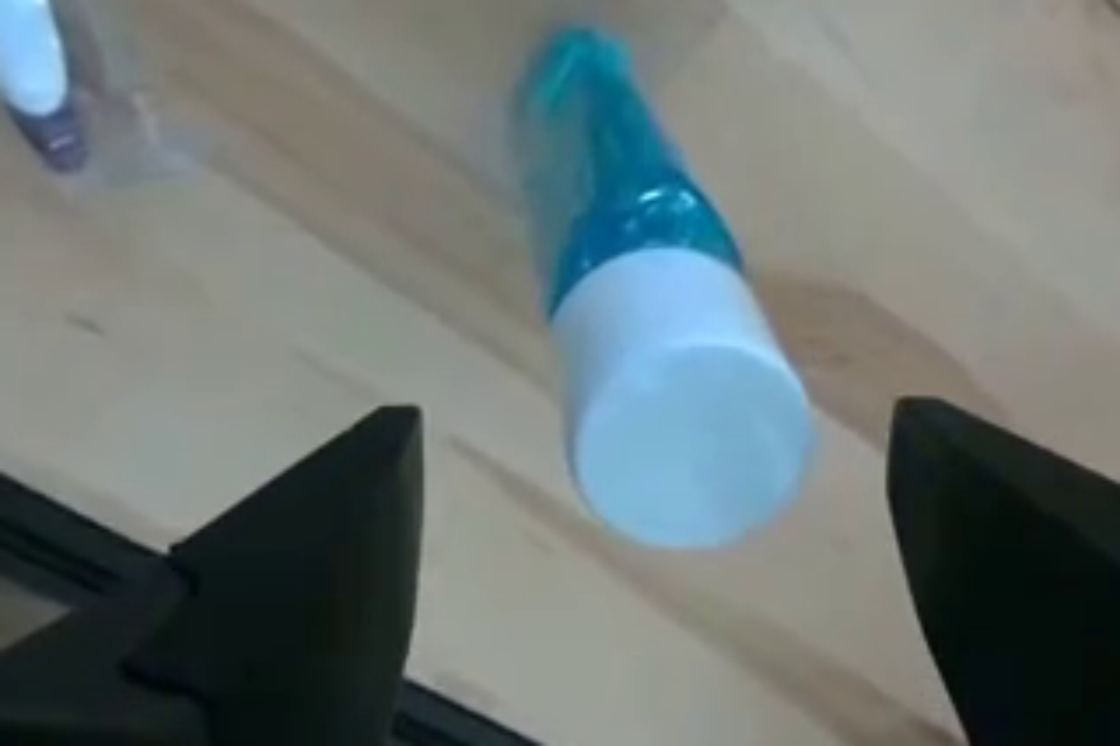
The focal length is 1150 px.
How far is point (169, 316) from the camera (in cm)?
19.3
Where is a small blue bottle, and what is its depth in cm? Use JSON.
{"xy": [631, 313], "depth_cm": 10.7}
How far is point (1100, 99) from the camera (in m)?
0.198
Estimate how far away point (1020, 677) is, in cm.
8.4
